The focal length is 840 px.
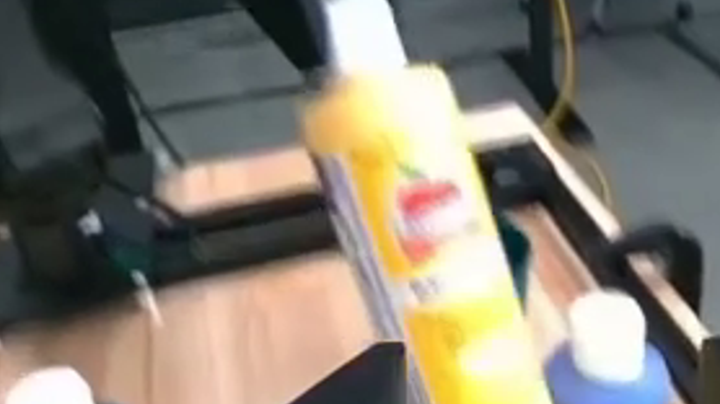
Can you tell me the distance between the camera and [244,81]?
304.4 centimetres

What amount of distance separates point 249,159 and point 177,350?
0.836ft

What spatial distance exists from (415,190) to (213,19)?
3522mm

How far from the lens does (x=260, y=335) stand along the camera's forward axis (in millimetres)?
585

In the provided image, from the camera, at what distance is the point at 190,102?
116.06 inches

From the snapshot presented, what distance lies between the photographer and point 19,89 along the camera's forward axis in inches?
21.82

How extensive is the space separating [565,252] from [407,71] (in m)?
0.379

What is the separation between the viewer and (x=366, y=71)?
0.862 feet

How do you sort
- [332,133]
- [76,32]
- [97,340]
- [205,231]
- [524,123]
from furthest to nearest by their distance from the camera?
1. [76,32]
2. [524,123]
3. [205,231]
4. [97,340]
5. [332,133]

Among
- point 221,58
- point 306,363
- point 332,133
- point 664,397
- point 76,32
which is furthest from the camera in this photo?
point 221,58

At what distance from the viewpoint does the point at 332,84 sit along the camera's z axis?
0.263 metres

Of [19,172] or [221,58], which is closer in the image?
[19,172]

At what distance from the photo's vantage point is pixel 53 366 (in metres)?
0.591

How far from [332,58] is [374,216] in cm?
5.0

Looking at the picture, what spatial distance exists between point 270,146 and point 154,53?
102.2cm

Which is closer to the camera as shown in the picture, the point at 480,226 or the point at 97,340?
the point at 480,226

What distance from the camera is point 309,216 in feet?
2.255

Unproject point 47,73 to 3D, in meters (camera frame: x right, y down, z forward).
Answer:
(-0.193, -0.080, 0.564)

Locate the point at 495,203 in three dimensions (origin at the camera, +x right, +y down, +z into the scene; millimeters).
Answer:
(111, 1, 669)

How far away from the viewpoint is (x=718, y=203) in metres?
2.116

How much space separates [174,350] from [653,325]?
31.9 centimetres

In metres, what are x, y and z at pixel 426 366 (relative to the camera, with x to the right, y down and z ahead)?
(0.022, 0.053, 0.269)

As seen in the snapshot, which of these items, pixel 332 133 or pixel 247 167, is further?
pixel 247 167
